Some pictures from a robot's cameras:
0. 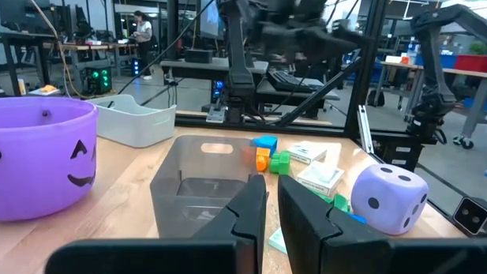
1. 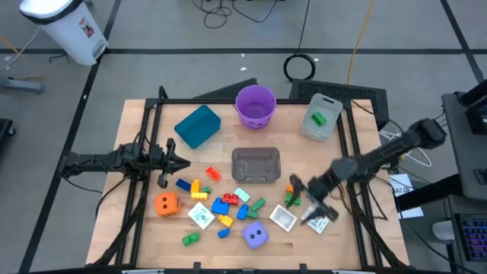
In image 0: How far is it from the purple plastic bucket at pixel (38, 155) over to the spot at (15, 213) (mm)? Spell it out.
Eighty-four millimetres
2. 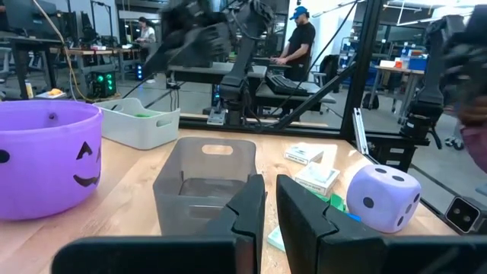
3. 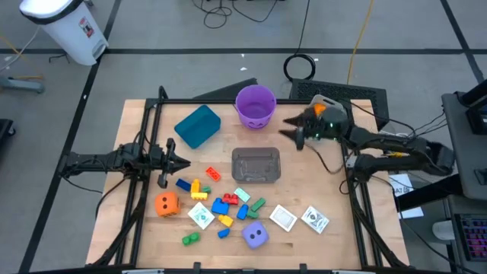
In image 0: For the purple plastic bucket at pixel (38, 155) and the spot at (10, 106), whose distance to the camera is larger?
The spot at (10, 106)
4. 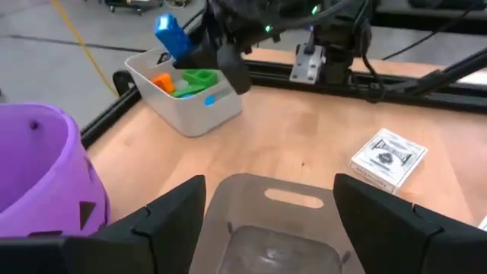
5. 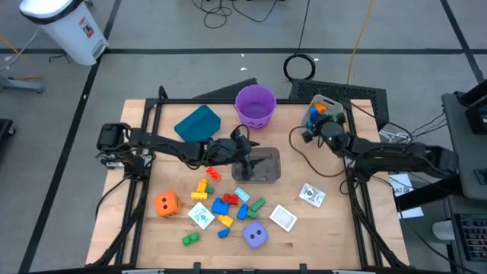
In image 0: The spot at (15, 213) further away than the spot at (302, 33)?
Nope
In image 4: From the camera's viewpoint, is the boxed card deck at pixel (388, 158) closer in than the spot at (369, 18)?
Yep
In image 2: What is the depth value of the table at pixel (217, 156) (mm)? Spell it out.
Four hundred sixty-five millimetres
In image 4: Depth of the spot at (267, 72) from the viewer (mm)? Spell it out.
Five hundred eighteen millimetres
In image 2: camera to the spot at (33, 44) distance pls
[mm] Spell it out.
Three thousand four hundred eighty-nine millimetres
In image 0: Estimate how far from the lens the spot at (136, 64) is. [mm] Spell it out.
Four thousand five hundred sixty-seven millimetres
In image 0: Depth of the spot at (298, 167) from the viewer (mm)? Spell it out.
Five hundred fifty-six millimetres
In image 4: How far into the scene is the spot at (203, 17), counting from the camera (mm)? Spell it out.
Three hundred thirty-four millimetres
